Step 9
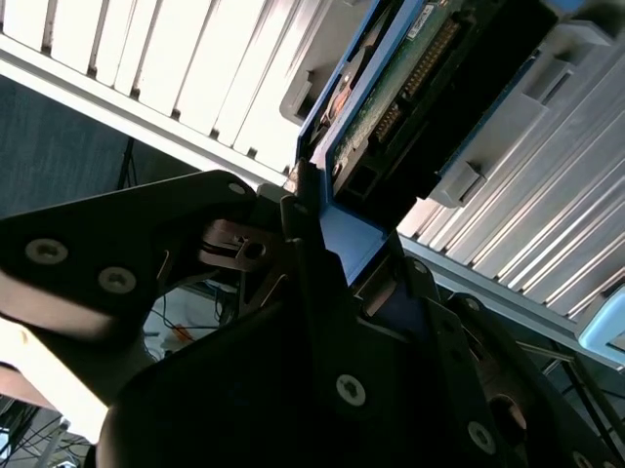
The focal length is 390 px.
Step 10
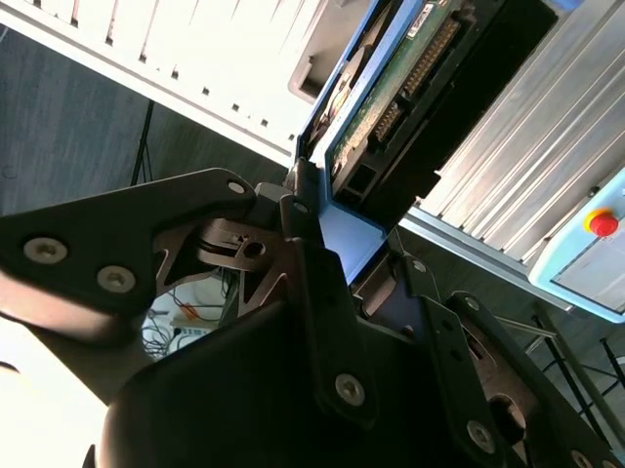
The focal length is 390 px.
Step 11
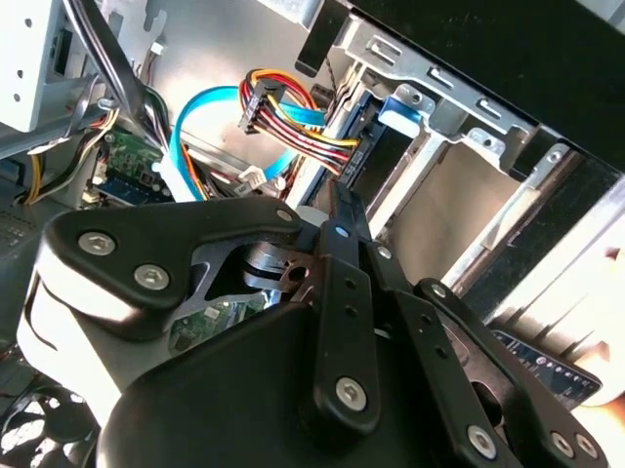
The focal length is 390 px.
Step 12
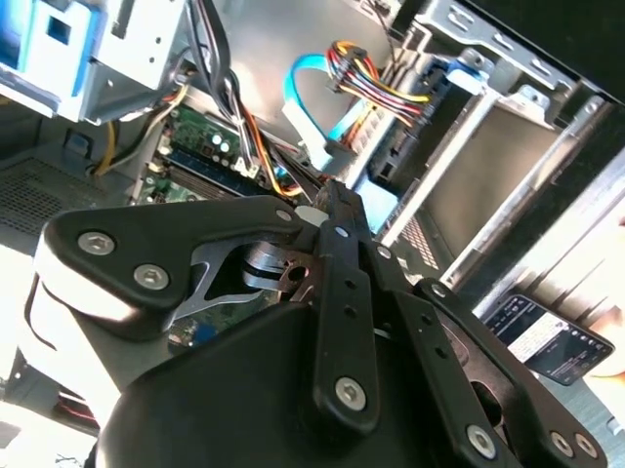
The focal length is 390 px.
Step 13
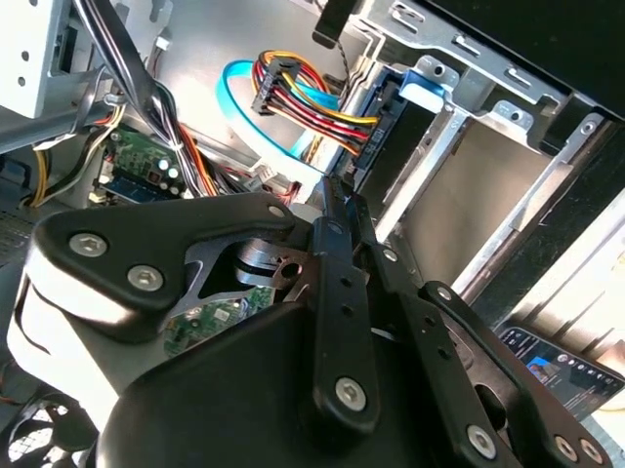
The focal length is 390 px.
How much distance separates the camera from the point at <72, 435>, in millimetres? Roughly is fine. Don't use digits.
three hundred thirteen millimetres
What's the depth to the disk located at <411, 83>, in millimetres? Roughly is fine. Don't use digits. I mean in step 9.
one hundred eight millimetres
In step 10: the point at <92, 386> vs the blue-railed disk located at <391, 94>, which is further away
the blue-railed disk located at <391, 94>
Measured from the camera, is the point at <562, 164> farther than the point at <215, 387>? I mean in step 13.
yes
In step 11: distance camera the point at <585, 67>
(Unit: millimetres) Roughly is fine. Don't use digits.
one hundred thirty millimetres
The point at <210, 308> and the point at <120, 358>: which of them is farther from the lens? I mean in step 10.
the point at <210, 308>
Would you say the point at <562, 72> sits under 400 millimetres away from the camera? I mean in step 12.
yes
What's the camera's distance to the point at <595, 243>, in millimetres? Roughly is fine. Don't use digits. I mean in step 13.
three hundred forty-six millimetres
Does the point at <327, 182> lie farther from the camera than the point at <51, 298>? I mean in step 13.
yes
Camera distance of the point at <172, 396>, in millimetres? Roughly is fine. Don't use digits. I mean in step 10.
fifty-seven millimetres
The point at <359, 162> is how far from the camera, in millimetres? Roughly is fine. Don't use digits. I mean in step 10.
one hundred twenty millimetres
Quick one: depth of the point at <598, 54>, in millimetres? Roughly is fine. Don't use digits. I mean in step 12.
one hundred sixty-nine millimetres
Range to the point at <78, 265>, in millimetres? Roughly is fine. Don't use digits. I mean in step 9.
sixty-eight millimetres
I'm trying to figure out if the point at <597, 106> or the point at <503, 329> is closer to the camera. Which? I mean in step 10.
the point at <503, 329>
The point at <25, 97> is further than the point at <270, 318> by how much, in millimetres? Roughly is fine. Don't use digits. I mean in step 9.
one thousand thirty-seven millimetres
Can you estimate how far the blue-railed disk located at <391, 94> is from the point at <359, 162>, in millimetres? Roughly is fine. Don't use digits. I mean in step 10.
twenty-two millimetres
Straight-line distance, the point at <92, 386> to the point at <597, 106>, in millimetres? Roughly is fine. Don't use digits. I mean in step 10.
five hundred eighty-four millimetres
